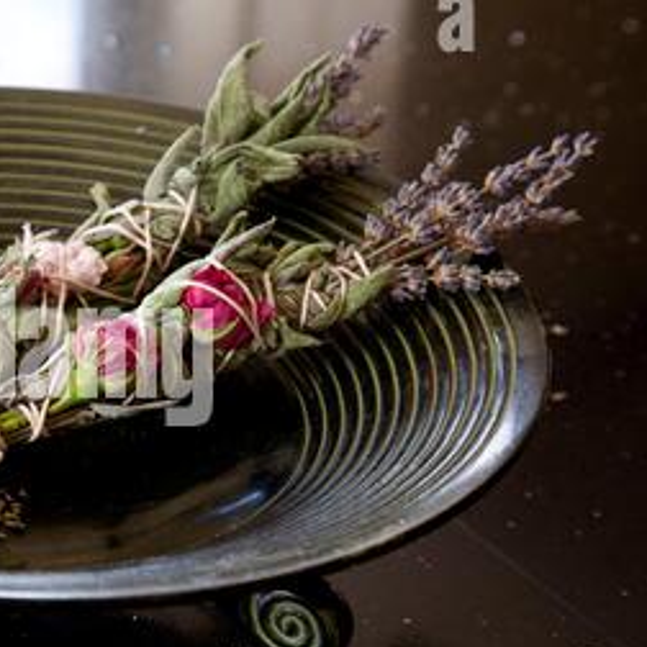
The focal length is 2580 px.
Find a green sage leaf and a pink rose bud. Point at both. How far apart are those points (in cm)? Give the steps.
Green sage leaf: at (232, 103), depth ≈ 76.0 cm
Pink rose bud: at (224, 306), depth ≈ 70.3 cm
Gap in the image plane ≈ 6.2 cm
Depth gap = 76.0 - 70.3 = 5.7 cm
Total distance = √(gap in the image plane² + depth gap²) = √(6.2² + 5.7²) = 8.4 cm
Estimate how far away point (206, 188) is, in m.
0.756
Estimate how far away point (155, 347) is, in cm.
69.7
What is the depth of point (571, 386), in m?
0.866
